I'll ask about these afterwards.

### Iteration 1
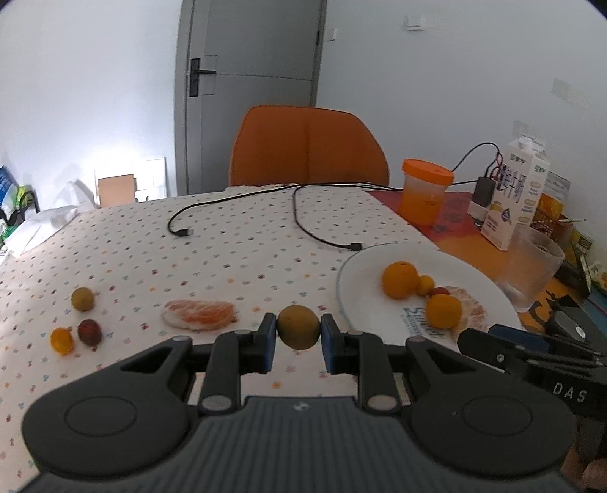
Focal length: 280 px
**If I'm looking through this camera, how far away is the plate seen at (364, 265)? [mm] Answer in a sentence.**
The camera is 306 mm from the plate seen at (364, 265).

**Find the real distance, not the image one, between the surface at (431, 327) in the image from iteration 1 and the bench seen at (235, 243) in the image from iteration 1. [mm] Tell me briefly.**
268 mm

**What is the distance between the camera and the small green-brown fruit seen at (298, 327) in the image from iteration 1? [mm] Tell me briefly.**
Approximately 136 mm.


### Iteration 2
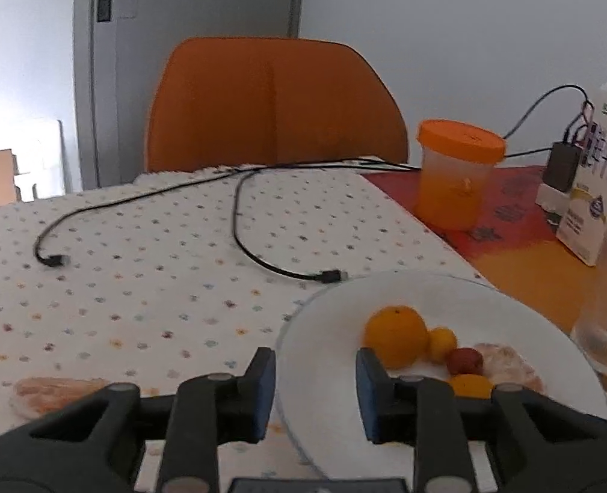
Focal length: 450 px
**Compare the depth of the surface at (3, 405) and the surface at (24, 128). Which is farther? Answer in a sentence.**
The farther one is the surface at (24, 128).

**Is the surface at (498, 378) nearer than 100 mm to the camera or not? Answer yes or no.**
No.

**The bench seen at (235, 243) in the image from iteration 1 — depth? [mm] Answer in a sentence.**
That's 380 mm.

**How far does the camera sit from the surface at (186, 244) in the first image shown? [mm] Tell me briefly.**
Estimated at 367 mm.

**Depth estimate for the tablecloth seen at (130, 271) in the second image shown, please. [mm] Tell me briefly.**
368 mm.

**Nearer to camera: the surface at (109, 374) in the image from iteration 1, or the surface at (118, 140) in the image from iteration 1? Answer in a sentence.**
The surface at (109, 374) in the image from iteration 1 is nearer the lens.

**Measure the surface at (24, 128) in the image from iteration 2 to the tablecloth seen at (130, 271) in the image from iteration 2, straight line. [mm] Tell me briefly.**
1443 mm or so.

